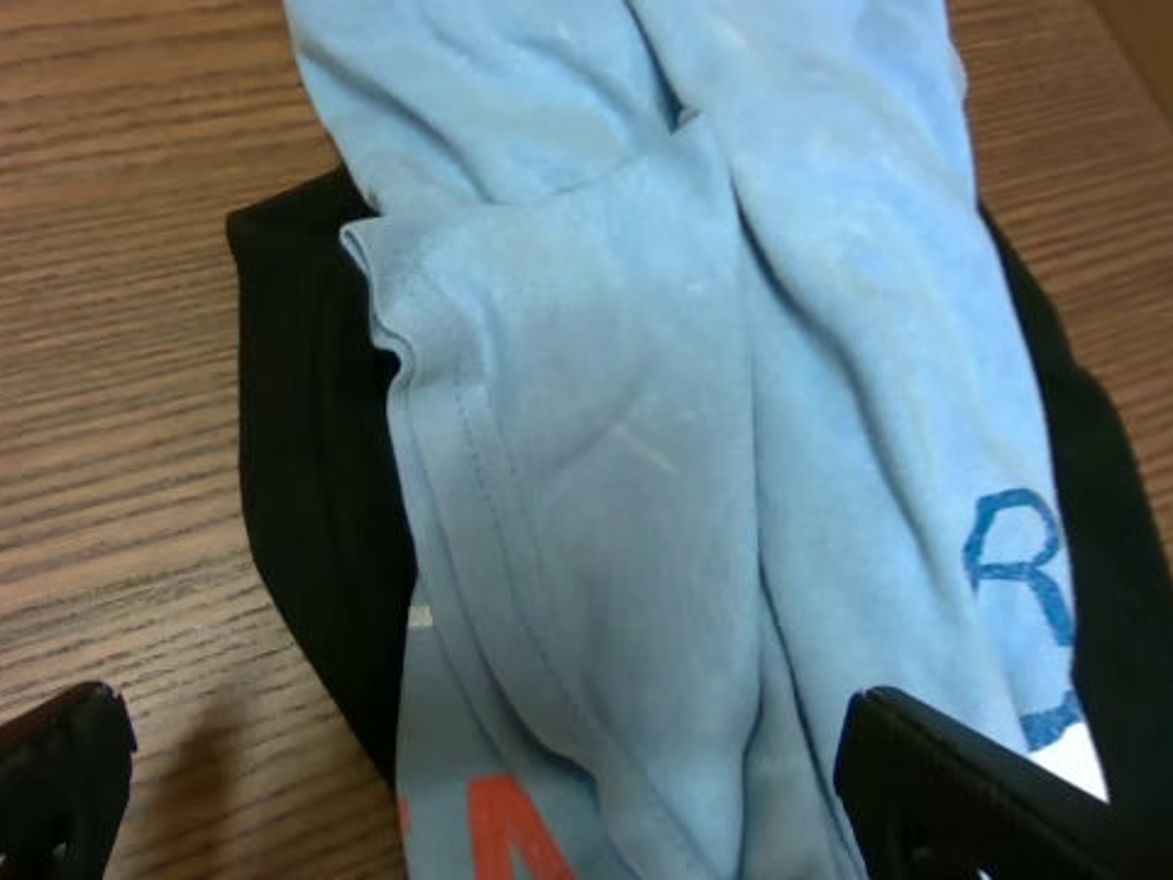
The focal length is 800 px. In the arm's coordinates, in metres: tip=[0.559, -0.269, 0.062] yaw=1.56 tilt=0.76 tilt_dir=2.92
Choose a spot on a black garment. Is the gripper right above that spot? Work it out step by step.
Black garment: pixel (321, 477)
Spot straight below the gripper: (431, 717)
Gap right in the picture: about -0.022 m
Gap up in the picture: about 0.041 m
Picture right, in the arm's axes = (cos(yaw), sin(yaw)) = (cos(1.56), sin(1.56)) = (0.011, 1.000)
Picture up, in the arm's axes = (-sin(yaw), cos(yaw)) = (-1.000, 0.011)
Move = gap right * picture right + gap up * picture up = -0.022 * (0.011, 1.000) + 0.041 * (-1.000, 0.011) = (-0.041, -0.022) m
New position = tip + move = (0.559, -0.269) + (-0.041, -0.022) = (0.518, -0.291) m
Distance to move = sqrt((-0.041)^2 + (-0.022)^2) = 0.047 m
Lined up (within 0.02 m)? 0.047 >= 0.02, so no
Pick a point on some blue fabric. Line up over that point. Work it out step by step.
Blue fabric: pixel (717, 424)
Spot straight below the gripper: (431, 717)
Gap right in the picture: about 0.050 m
Gap up in the picture: about 0.054 m
Picture right, in the arm's axes = (cos(yaw), sin(yaw)) = (cos(1.56), sin(1.56)) = (0.011, 1.000)
Picture up, in the arm's axes = (-sin(yaw), cos(yaw)) = (-1.000, 0.011)
Move = gap right * picture right + gap up * picture up = 0.050 * (0.011, 1.000) + 0.054 * (-1.000, 0.011) = (-0.053, 0.051) m
New position = tip + move = (0.559, -0.269) + (-0.053, 0.051) = (0.506, -0.218) m
Distance to move = sqrt((-0.053)^2 + 0.051^2) = 0.074 m
Lined up before the move (within 0.02 m)? 0.074 >= 0.02, so no
